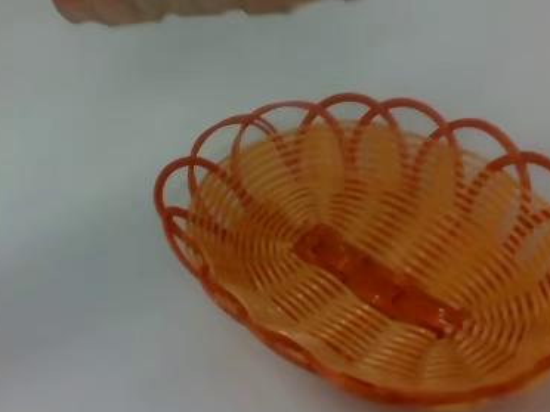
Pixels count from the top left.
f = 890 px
range to the basket at pixel (388, 256) (metres) ... 0.368
Euclidean the point at (71, 268)–the basket at pixel (388, 256) (metres) ... 0.147
the point at (422, 378) distance to camera (metres) ... 0.320
the point at (365, 273) distance from the point at (422, 378) (metres) ... 0.058
far object the point at (391, 352) vs the point at (71, 268) ... point at (71, 268)
depth at the point at (147, 214) (metres) ... 0.428
more remote of the point at (238, 102) and the point at (365, 273) ... point at (238, 102)
